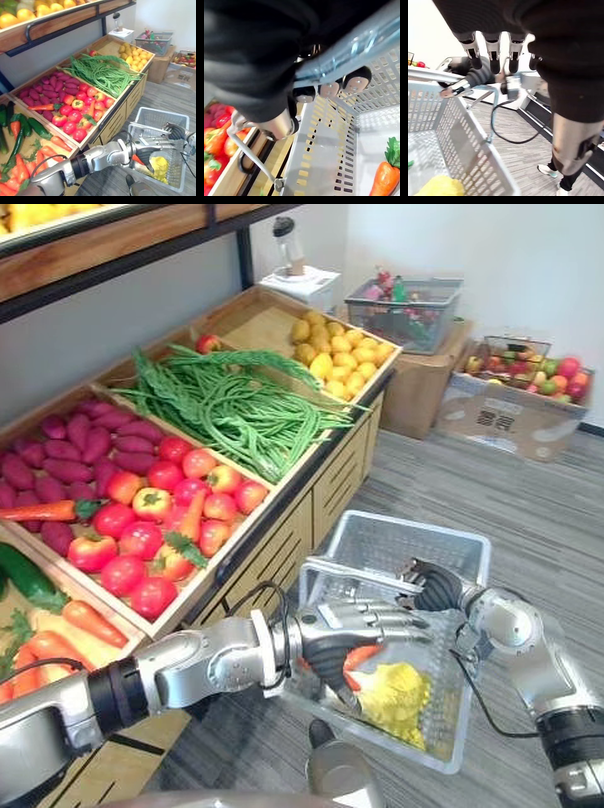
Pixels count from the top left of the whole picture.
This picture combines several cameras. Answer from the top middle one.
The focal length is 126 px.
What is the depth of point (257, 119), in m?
0.076
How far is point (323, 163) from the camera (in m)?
0.247
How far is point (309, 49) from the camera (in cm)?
7.6
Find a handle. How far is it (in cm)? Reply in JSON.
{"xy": [383, 35], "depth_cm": 4.9}
